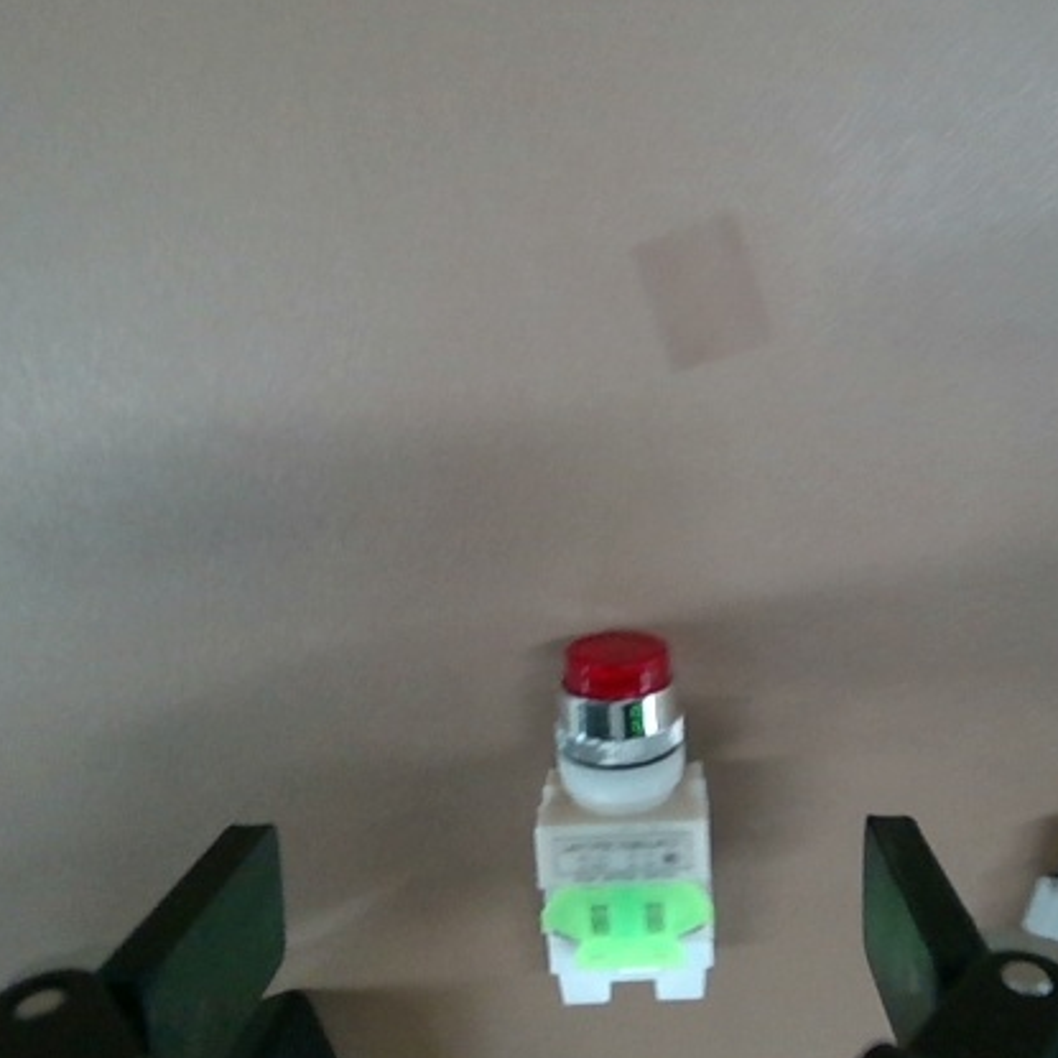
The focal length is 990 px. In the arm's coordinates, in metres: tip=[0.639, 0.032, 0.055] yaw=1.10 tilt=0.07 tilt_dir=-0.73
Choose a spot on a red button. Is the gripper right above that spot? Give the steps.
Red button: at (628, 832)
Where the gripper would land: (594, 738)
Error right in the image ≈ 0.006 m
Error up in the image ≈ -0.021 m
Image right, in the arm's axes = (cos(yaw), sin(yaw)) = (cos(1.10), sin(1.10)) = (0.454, 0.891)
Image up, in the arm's axes = (-sin(yaw), cos(yaw)) = (-0.891, 0.454)
Move = error right * image right + error up * image up = 0.006 * (0.454, 0.891) + (-0.021) * (-0.891, 0.454) = (0.021, -0.004) m
Goal = tip + move = (0.639, 0.032) + (0.021, -0.004) = (0.660, 0.028) m
Distance to move = sqrt(0.021^2 + (-0.004)^2) = 0.021 m
Lined up (within 0.02 m)? 0.021 >= 0.02, so no
